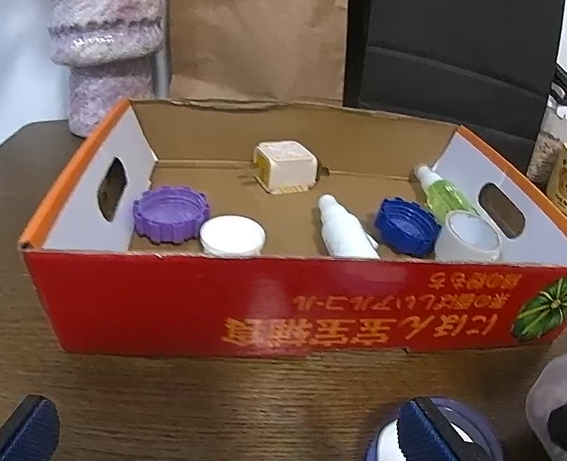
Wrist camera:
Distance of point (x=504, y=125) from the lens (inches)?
The depth is 17.1 in.
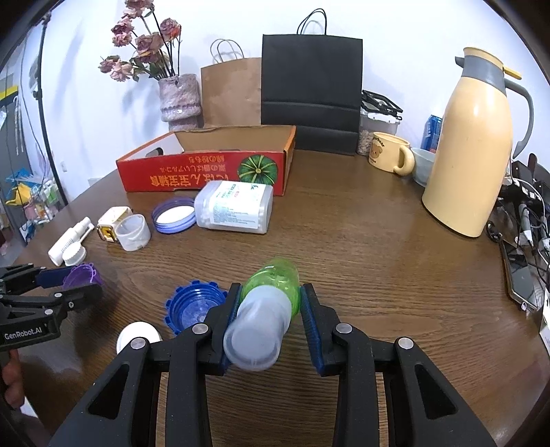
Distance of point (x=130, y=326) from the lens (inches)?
The depth is 5.1 in.
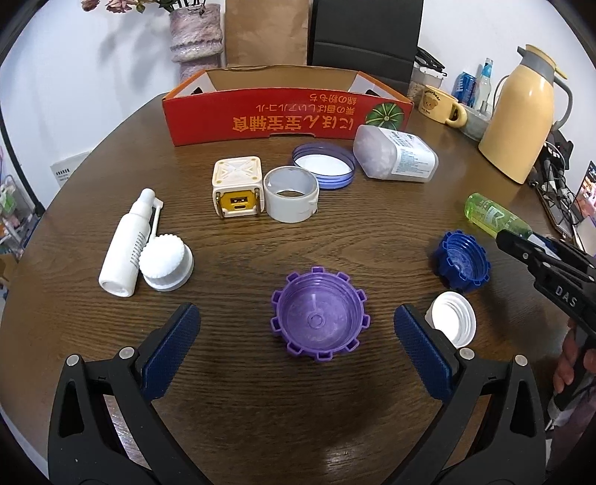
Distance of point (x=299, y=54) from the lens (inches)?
The depth is 16.7 in.
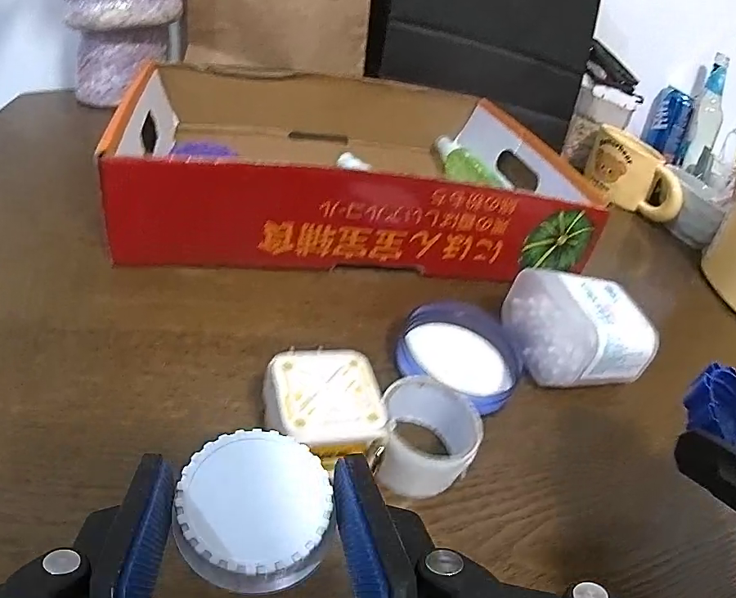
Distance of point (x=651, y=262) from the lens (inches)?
The depth is 18.3 in.
